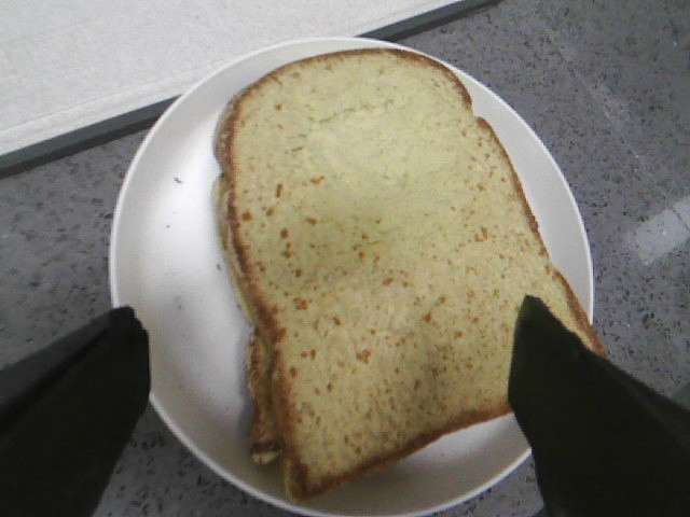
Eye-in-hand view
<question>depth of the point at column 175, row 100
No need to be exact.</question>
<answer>The camera is 21 cm from the point at column 175, row 100.</answer>
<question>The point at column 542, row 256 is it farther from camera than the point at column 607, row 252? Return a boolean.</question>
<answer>false</answer>
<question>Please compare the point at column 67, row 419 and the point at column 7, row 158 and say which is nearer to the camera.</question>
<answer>Going with the point at column 67, row 419.</answer>
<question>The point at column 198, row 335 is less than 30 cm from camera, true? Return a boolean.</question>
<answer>true</answer>
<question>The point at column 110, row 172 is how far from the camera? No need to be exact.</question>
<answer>It's 20 cm away.</answer>
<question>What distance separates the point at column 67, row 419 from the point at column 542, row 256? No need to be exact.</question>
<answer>They're about 16 cm apart.</answer>
